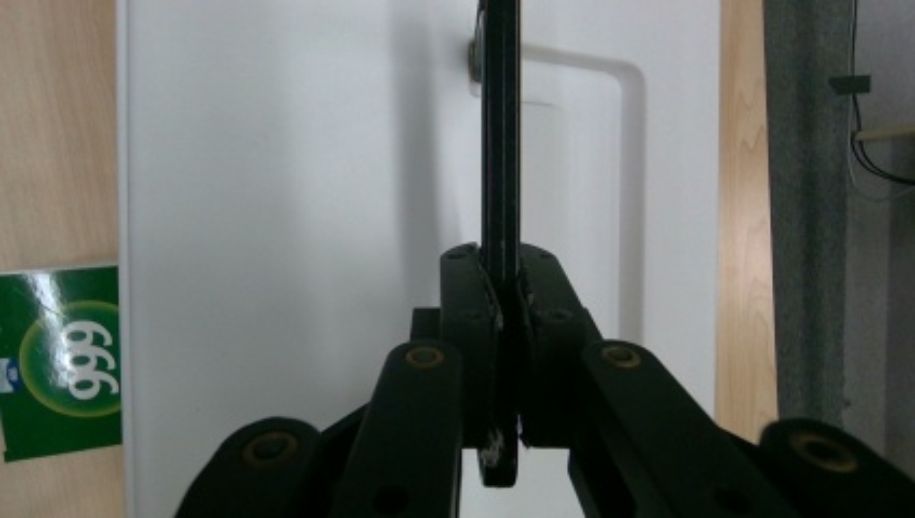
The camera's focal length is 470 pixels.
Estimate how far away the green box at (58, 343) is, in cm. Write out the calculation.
Actual size ≈ 8.3 cm
Edge pixels: (56, 270), (63, 451)
Size in the image = √((63 - 56)² + (451 - 270)²) = 181 px
Depth = focal length · actual size / size in the image = 470 · 8.3 / 181 = 21.6 cm
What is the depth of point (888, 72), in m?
1.246
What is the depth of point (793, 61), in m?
1.160
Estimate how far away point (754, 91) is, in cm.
38.8
